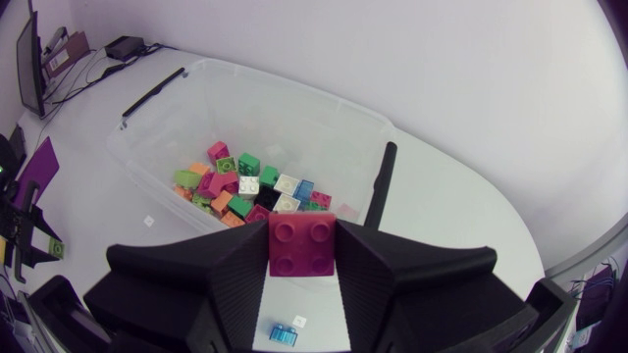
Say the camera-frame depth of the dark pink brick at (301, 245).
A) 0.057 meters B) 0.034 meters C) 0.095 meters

C) 0.095 meters

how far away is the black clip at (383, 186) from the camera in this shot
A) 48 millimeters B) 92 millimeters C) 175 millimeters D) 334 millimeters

C) 175 millimeters

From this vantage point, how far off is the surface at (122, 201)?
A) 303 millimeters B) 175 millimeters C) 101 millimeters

A) 303 millimeters

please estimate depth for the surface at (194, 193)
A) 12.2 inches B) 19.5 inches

A) 12.2 inches

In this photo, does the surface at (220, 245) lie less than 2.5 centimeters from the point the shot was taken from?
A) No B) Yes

A) No

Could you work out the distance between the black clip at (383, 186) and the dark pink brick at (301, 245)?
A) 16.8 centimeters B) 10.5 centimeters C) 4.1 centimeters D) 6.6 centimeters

B) 10.5 centimeters

